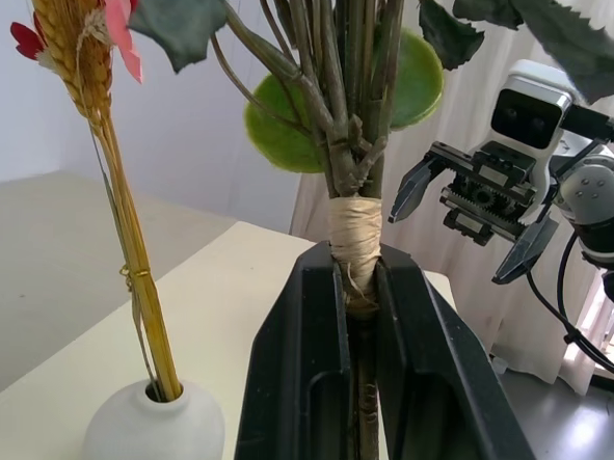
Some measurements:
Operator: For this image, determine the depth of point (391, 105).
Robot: 8.1cm
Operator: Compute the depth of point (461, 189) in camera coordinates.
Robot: 28.1cm
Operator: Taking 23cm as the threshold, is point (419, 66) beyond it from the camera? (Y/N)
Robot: N
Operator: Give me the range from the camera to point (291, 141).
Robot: 9.5cm
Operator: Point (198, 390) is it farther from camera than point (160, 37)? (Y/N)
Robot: Y
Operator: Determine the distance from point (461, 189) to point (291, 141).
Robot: 21.7cm
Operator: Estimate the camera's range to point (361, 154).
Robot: 8.2cm
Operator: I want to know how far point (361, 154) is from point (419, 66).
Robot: 3.4cm
